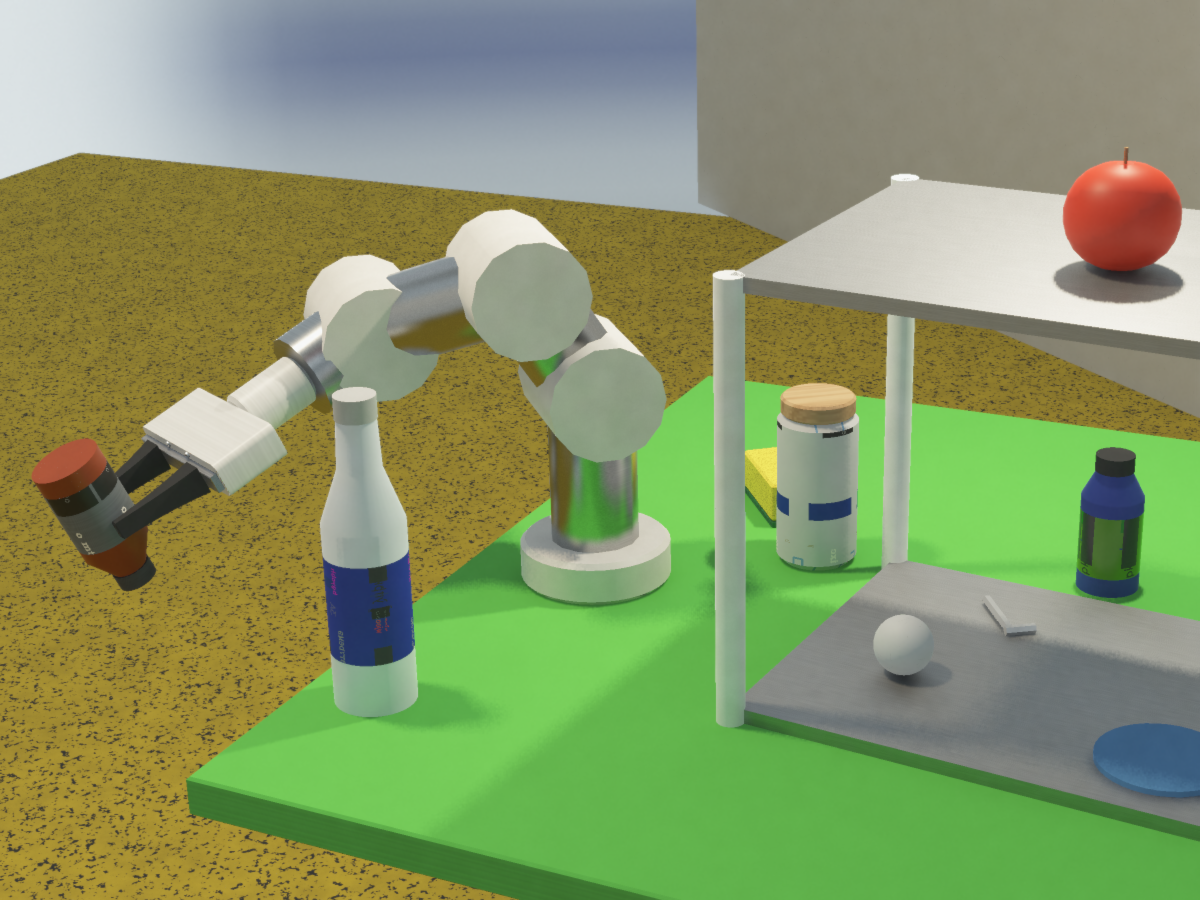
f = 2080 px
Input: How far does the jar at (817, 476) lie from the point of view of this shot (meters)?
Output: about 1.64 m
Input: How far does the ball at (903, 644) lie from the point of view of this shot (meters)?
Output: about 1.46 m
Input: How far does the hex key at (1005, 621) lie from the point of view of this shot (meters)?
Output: about 1.54 m
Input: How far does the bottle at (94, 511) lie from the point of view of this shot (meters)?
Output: about 1.52 m
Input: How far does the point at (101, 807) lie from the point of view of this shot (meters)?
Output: about 3.16 m
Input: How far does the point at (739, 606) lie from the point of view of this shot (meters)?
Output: about 1.41 m
